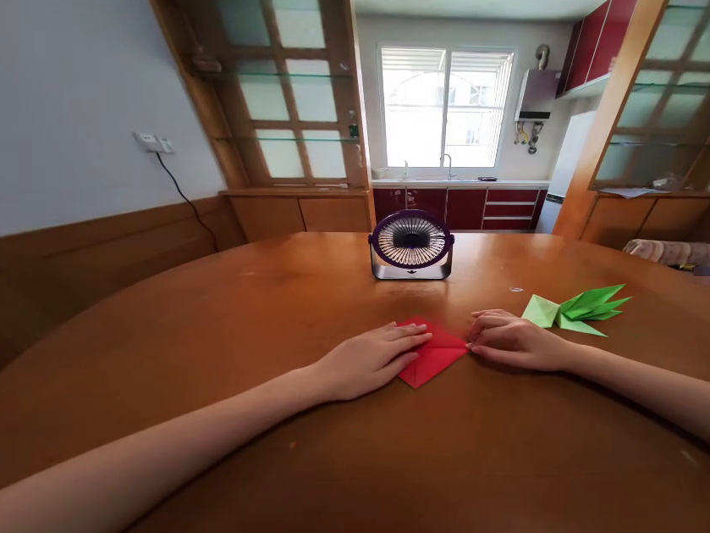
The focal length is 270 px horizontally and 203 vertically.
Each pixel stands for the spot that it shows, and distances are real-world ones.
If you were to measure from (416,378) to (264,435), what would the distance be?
0.15 meters

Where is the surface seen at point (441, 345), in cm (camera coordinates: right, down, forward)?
(11.1, 13.5, 32.2)

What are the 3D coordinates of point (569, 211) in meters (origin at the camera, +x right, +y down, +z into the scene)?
(1.499, -0.529, 1.643)

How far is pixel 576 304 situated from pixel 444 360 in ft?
0.82

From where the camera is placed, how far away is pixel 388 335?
313 mm

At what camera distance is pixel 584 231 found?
5.136ft

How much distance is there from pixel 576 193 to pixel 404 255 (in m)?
1.89

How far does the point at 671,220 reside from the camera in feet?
4.65

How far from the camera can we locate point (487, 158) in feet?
10.06

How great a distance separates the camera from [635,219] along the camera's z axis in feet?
4.75

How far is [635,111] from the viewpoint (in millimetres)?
1332

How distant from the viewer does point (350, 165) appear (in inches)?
75.38

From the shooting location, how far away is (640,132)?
1405mm

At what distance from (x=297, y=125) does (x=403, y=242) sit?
178.5 centimetres

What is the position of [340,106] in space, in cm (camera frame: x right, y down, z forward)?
(-5.1, -120.8, 171.8)

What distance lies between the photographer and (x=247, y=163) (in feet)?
6.73

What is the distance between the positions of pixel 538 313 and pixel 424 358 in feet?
0.73
